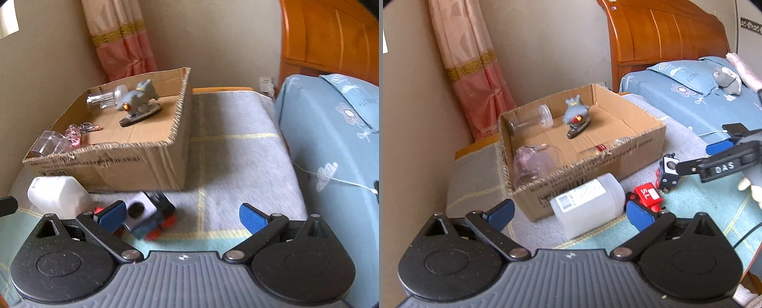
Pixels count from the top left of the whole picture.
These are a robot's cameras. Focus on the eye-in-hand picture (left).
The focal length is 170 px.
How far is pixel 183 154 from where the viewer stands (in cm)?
20.6

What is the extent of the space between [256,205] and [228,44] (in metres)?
0.96

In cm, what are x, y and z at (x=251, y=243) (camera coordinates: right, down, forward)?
(2.8, 3.3, 6.3)

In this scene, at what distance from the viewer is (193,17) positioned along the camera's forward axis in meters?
0.71

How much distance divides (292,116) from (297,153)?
0.18 m

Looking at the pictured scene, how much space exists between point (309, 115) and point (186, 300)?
2.378 ft

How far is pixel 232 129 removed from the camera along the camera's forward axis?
28.1 centimetres

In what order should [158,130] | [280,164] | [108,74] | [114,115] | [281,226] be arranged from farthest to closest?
[108,74], [114,115], [158,130], [280,164], [281,226]

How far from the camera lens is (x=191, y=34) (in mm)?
788

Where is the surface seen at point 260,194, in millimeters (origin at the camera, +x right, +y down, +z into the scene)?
(93, 38, 194)

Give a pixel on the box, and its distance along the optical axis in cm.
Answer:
(133, 163), 17.6 cm

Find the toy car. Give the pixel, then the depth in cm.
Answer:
(151, 215), 14.8 cm

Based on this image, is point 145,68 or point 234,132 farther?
point 145,68

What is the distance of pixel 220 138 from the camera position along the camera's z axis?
0.890 feet

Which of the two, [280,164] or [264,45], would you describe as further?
[264,45]

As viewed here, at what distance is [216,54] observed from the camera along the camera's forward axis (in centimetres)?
86.0

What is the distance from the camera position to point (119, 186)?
211 millimetres

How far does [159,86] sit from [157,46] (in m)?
0.72

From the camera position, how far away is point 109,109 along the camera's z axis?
14.57 inches
